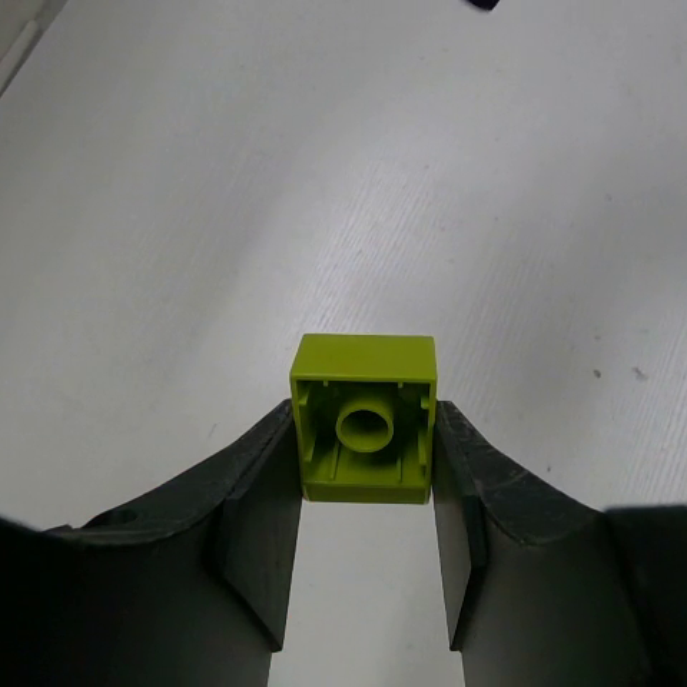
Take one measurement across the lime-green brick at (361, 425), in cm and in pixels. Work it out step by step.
Actual size ~ 4.1 cm
Endpoints: (359, 501), (364, 335)
Apparent size = sqrt((364 - 359)**2 + (501 - 335)**2) = 166 px
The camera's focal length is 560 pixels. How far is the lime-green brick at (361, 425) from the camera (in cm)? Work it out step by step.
Distance = focal length * actual size / apparent size = 560 * 4.1 / 166 = 13.8 cm
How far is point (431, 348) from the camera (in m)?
0.130
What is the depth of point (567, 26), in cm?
43.2
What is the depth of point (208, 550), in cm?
6.9
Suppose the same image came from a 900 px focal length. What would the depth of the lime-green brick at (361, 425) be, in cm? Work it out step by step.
Distance = focal length * actual size / apparent size = 900 * 4.1 / 166 = 22.2 cm
